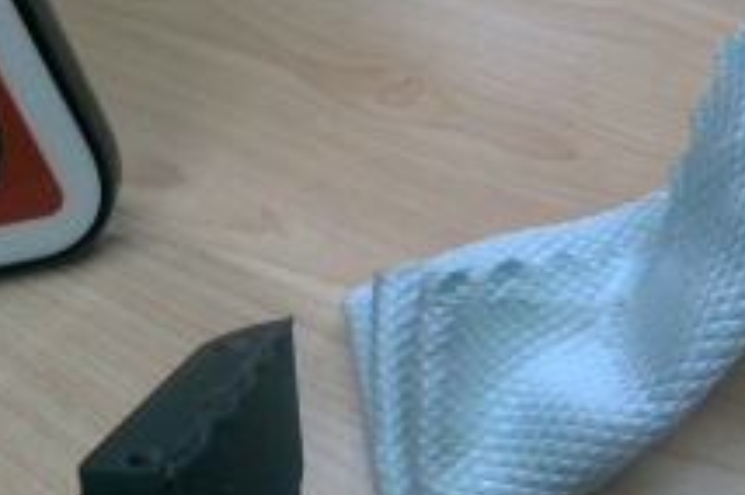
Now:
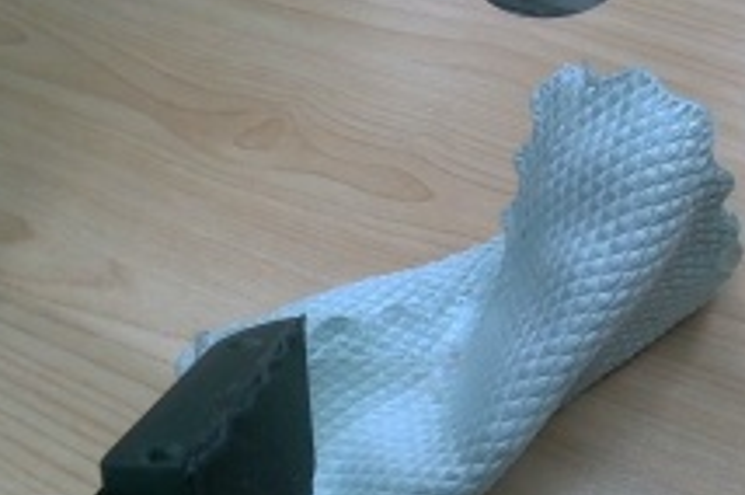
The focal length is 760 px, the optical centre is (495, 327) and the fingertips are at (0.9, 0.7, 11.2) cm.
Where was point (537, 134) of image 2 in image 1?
[718, 88]
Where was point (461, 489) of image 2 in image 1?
[650, 426]
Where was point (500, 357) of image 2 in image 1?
[686, 302]
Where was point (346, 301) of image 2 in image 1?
[507, 249]
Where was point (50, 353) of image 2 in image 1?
[210, 292]
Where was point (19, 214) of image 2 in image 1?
[170, 161]
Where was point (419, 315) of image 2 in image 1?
[584, 264]
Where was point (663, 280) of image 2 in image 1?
out of view
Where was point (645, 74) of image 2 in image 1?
out of view
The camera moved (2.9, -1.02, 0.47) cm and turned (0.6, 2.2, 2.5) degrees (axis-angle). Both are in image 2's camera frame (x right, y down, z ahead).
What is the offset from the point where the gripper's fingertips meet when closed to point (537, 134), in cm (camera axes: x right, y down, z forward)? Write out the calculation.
Same point in image 1: (718, 88)
Lens distortion: small
With the camera's turn undone = (718, 88) rotated by (-0.6, -2.2, -2.5) degrees = (676, 90)
Shift in x = 676 − 537 = 139 px
Pixels from centre = 676 − 495 = 181 px
Depth = (focal length × move right − pixels from centre × move ahead) / shift = (760 × 2.9 − 181 × 0.47) / 139 = (2204 − 85.07) / 139 = 2118.93 / 139 = 15.2 cm
Right of the camera = (x − centre x) × depth / focal length = (537 − 495) × 15.2 / 760 = 0.8 cm
Down from the camera = (y − centre y) × depth / focal length = (134 − 327) × 15.2 / 760 = -3.9 cm
Offset = (right, down, depth) − fingertips = (0.8, -3.9, 15.2) − (0.9, 0.7, 11.2) = (-0.1, -4.6, 4.0) cm
If I closed now, would that point be between the fingertips? no
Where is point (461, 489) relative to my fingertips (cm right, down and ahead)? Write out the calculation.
Same point in image 1: (650, 426)
Lens distortion: small
With the camera's turn undone = (650, 426) rotated by (-0.6, -2.2, -2.5) degrees = (624, 427)
Shift in x = 624 − 461 = 163 px
Pixels from centre = 624 − 495 = 129 px
Depth = (focal length × move right − pixels from centre × move ahead) / shift = (760 × 2.9 − 129 × 0.47) / 163 = (2204 − 60.63) / 163 = 2143.37 / 163 = 13.1 cm
Right of the camera = (x − centre x) × depth / focal length = (461 − 495) × 13.1 / 760 = -0.6 cm
Down from the camera = (y − centre y) × depth / focal length = (489 − 327) × 13.1 / 760 = 2.8 cm
Offset = (right, down, depth) − fingertips = (-0.6, 2.8, 13.1) − (0.9, 0.7, 11.2) = (-1.5, 2.1, 1.9) cm
If I closed now, would that point be between the fingertips? no
